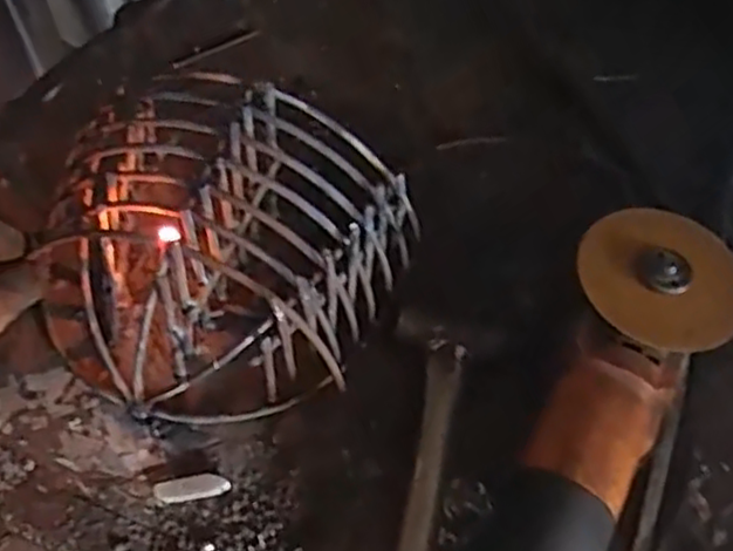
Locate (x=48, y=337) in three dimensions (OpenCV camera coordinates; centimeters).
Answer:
(-19.7, 3.8, 47.8)

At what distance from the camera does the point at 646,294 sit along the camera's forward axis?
0.441m

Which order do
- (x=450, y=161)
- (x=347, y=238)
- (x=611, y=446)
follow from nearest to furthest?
(x=611, y=446), (x=347, y=238), (x=450, y=161)

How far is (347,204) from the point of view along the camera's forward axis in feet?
1.480

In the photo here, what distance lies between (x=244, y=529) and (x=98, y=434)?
10.2 centimetres

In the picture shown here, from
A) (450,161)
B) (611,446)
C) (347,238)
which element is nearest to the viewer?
(611,446)

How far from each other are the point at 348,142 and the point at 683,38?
0.334m

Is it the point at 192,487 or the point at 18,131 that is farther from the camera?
the point at 18,131

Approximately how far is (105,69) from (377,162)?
0.264m

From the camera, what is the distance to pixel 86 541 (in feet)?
1.361

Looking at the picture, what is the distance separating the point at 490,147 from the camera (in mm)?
616

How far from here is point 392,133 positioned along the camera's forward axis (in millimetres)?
619

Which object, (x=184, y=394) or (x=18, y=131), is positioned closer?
(x=184, y=394)

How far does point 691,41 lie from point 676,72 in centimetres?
2.7

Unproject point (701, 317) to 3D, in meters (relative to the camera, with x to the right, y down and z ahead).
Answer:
(0.184, 0.023, 0.429)

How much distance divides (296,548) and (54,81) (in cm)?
43.0

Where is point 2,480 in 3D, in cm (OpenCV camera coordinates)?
(-20.2, 11.3, 42.9)

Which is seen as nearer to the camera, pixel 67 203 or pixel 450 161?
pixel 67 203

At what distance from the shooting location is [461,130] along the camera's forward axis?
0.614 metres

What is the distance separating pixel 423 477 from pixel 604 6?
53.6 cm

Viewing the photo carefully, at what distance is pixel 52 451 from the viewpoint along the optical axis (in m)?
0.441

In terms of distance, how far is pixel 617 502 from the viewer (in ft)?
1.322

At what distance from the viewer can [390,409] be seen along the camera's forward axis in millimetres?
472
